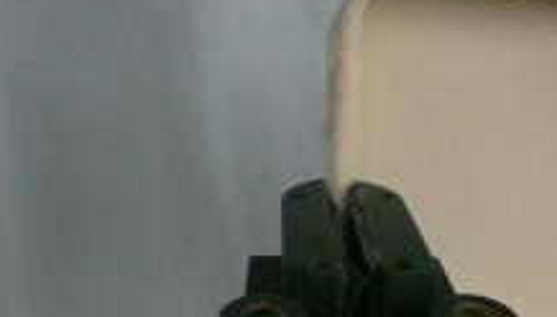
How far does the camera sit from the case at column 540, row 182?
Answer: 0.101 m
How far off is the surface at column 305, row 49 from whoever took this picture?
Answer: 0.250 m
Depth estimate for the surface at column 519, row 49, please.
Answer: 0.100 m
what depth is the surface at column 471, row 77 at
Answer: 0.099 m
